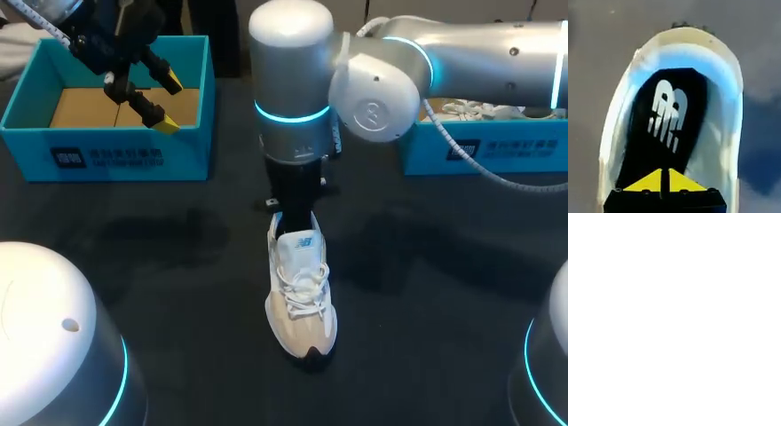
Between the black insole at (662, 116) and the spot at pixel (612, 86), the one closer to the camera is the black insole at (662, 116).
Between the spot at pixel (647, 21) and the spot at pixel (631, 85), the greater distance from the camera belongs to the spot at pixel (647, 21).
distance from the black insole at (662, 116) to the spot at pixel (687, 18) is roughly 0.106m
